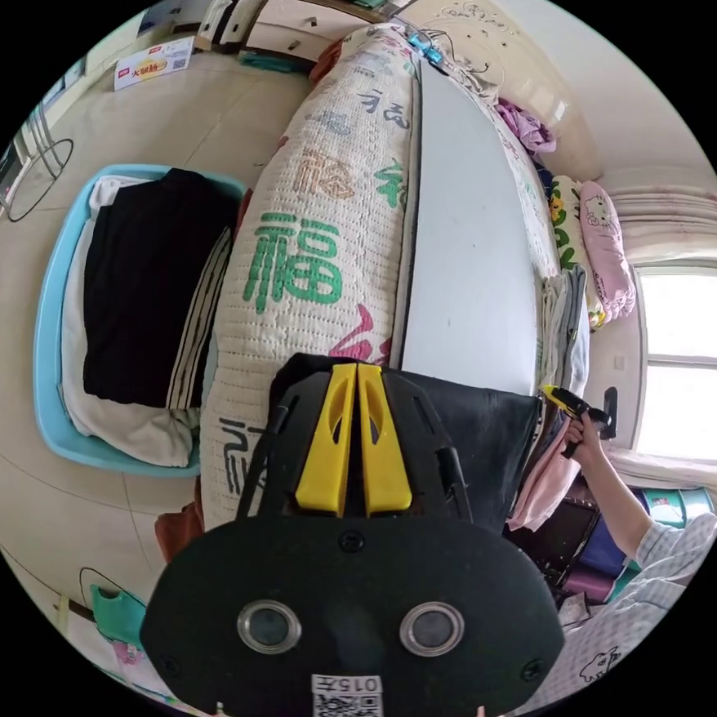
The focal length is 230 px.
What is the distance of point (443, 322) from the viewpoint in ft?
0.89

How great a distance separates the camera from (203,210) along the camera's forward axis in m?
0.27

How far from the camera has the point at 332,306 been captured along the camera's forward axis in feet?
0.67

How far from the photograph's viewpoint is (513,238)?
43.4 centimetres

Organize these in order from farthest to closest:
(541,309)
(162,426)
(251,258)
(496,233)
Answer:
(541,309) → (496,233) → (162,426) → (251,258)

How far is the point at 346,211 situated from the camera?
0.22m

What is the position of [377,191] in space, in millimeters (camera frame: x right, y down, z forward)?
(24, -205, 237)

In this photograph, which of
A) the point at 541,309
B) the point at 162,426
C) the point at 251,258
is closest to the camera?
the point at 251,258

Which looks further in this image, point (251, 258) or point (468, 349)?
point (468, 349)

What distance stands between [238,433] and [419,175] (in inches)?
15.68

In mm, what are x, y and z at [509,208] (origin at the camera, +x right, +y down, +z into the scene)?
(404, -401, 452)

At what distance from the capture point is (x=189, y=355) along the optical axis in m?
0.30

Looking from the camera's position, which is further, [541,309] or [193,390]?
[541,309]

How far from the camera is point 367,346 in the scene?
224mm

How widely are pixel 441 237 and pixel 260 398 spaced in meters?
0.29

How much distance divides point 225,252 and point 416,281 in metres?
0.31

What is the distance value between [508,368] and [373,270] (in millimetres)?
326

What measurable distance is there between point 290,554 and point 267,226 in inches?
9.25

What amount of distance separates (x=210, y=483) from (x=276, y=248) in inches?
8.90

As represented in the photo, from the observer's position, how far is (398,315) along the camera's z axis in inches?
9.47

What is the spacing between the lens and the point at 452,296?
283 millimetres

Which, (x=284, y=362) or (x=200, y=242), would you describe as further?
(x=200, y=242)

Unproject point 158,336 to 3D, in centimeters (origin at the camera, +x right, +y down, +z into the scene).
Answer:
(-29.4, -3.3, 25.9)
